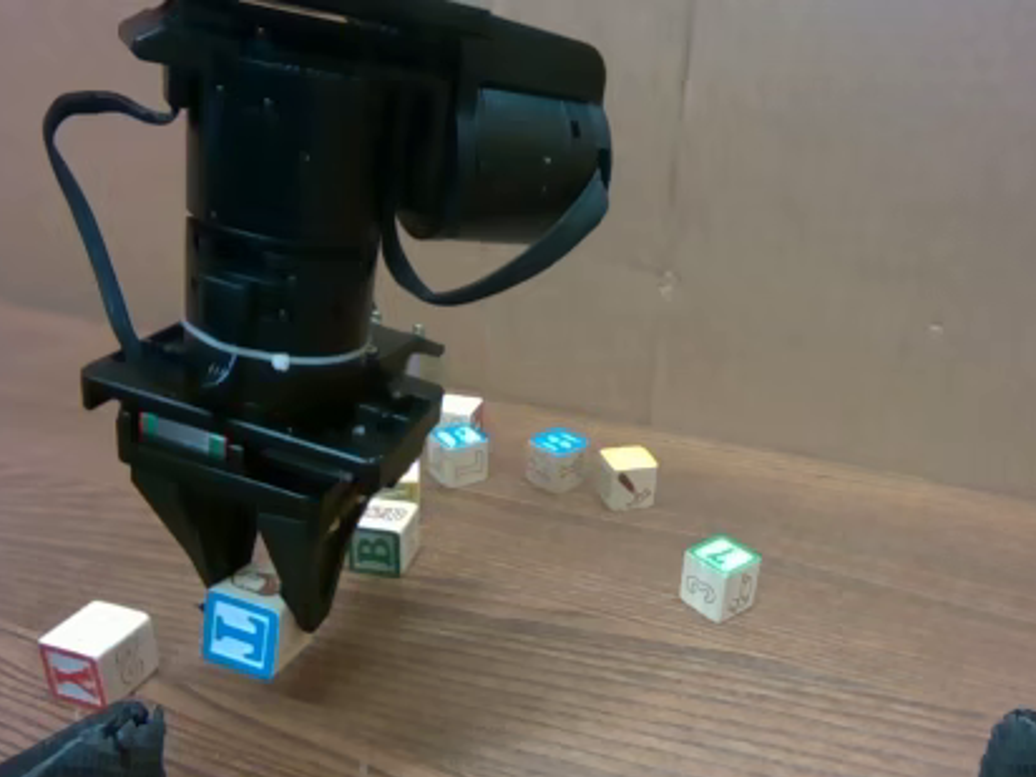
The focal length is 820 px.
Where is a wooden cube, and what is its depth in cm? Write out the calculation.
Location: (554, 468)
Endpoints: (551, 491), (560, 429)
Apparent size = √((560 - 551)² + (491 - 429)²) = 63 px
True size ≈ 4.1 cm
Depth = focal length × true size / apparent size = 820 × 4.1 / 63 = 53.4 cm
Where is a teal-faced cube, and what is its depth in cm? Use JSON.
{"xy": [385, 541], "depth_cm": 43.4}
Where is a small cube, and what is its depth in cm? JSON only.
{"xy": [101, 655], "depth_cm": 33.1}
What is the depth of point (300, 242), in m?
0.23
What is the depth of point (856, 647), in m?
0.42
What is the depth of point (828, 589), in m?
0.46
